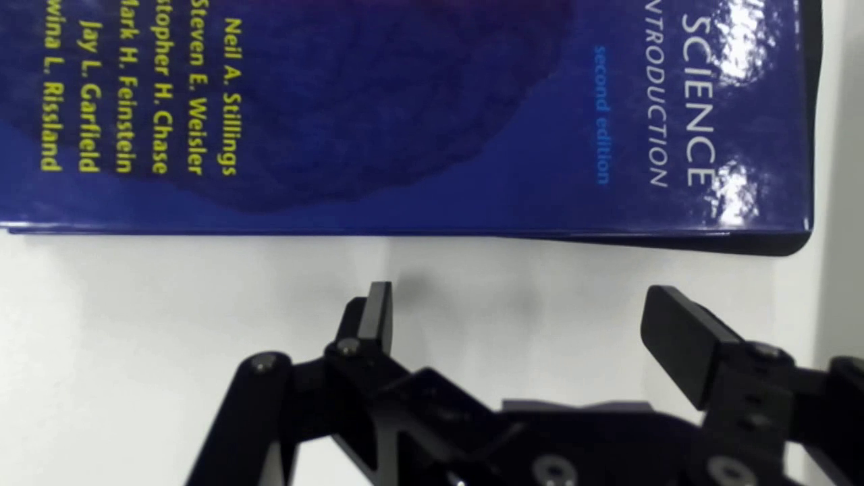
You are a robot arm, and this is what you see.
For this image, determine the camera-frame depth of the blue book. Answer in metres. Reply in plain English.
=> 0.139 m from the camera.
